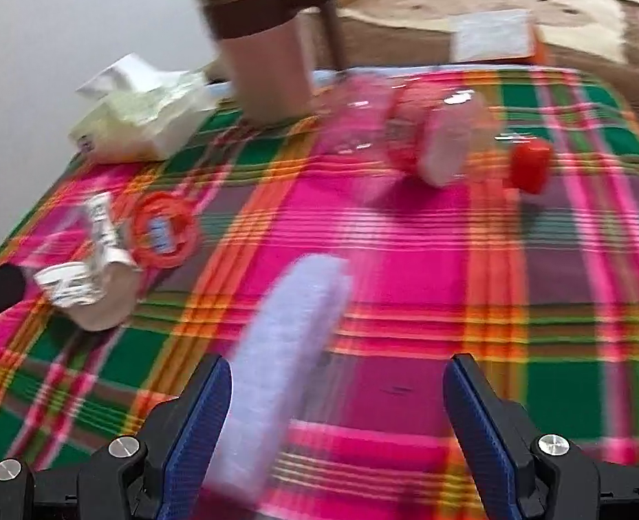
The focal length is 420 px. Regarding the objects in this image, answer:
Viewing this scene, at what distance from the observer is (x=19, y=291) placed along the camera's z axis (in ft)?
0.505

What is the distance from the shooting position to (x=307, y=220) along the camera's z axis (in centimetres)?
25.3

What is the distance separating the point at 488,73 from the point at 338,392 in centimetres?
31.1

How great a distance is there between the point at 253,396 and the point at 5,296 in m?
0.115

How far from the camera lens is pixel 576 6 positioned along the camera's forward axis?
70.8 cm

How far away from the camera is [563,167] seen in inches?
9.18

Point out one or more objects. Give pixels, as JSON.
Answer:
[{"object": "red ring lid", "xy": [162, 231]}]

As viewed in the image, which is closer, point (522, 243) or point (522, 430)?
point (522, 430)

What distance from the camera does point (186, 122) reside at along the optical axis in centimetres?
37.6

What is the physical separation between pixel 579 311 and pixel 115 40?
4.584ft

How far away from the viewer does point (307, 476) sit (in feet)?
0.477

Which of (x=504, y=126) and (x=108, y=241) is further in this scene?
(x=504, y=126)

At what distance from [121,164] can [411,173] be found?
0.296 meters

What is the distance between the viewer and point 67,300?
216 millimetres

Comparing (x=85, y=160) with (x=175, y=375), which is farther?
(x=85, y=160)

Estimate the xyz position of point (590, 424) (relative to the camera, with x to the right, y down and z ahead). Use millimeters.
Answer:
(102, 63, 129)

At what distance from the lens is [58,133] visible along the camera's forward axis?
3.472 feet

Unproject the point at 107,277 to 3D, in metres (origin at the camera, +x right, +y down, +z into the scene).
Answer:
(-0.113, 0.010, 0.207)
